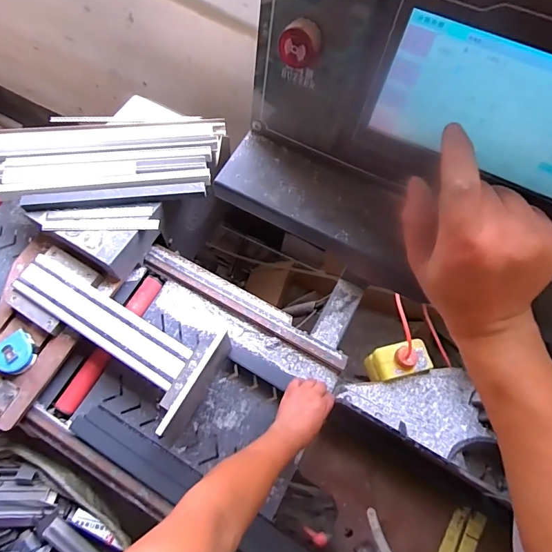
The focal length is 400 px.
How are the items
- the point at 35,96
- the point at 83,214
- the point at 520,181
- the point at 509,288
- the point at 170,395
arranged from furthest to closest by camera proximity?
the point at 35,96
the point at 83,214
the point at 170,395
the point at 520,181
the point at 509,288

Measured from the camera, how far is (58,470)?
2.415 ft

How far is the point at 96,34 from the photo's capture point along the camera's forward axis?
41.12 inches

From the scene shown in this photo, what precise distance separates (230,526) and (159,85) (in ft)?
3.660

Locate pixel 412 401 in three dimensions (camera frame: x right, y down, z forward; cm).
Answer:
(25.4, 23.4, 76.7)

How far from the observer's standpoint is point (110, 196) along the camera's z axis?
0.770m

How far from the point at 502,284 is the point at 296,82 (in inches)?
8.41

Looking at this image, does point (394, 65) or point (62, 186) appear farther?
point (62, 186)

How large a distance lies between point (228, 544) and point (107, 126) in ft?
2.693

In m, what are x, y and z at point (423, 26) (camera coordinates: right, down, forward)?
(0.090, -0.153, 0.247)

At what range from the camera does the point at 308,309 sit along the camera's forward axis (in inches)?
41.09

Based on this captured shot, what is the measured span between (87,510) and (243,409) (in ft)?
1.126

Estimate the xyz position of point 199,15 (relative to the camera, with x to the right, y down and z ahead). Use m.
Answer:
(-0.166, -0.559, 0.837)

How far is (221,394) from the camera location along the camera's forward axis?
0.765 m

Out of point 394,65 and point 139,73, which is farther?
point 139,73

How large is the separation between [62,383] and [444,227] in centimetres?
75.7

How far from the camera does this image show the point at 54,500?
0.749 meters

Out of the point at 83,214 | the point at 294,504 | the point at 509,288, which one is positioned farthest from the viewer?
the point at 294,504

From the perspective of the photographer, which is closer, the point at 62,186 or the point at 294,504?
the point at 62,186

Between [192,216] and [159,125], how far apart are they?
21.5 centimetres

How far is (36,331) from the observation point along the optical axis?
74.5 cm

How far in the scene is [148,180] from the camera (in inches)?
31.24

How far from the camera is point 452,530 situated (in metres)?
0.696
